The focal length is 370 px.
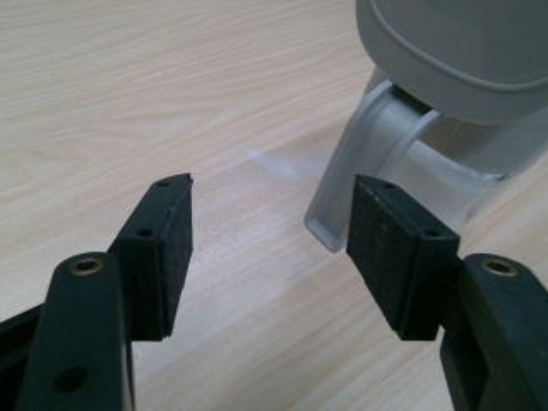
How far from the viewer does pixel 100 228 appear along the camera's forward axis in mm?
180

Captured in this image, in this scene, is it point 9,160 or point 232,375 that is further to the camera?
point 9,160

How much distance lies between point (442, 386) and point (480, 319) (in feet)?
0.381

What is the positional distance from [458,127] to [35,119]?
0.231 meters

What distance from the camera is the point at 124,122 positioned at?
23.1cm

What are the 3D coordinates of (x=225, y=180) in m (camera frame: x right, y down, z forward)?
(-0.029, -0.014, 0.215)

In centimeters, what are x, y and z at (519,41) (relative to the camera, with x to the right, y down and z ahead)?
(6.2, -4.2, 9.9)

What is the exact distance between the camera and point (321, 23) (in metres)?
0.370

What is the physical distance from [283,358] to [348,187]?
0.076m

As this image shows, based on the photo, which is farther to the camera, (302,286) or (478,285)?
(302,286)

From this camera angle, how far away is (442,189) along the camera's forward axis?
0.517ft

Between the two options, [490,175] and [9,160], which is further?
[9,160]

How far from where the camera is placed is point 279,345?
16.0cm

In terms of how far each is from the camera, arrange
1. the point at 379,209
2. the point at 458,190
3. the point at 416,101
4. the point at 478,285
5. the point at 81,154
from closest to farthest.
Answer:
the point at 478,285 → the point at 379,209 → the point at 416,101 → the point at 458,190 → the point at 81,154

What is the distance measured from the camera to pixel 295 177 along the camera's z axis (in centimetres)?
22.6

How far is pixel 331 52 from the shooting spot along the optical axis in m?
0.335

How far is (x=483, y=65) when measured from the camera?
0.347ft

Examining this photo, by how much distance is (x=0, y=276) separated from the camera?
0.510 feet

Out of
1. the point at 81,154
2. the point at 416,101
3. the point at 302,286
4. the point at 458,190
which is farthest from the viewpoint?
the point at 81,154

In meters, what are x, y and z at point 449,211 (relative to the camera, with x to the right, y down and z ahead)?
(0.075, 0.003, 0.166)

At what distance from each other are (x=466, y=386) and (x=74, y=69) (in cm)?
29.1

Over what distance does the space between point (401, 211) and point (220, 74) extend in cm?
22.9

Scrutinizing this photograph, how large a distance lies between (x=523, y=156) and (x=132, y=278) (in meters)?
0.141
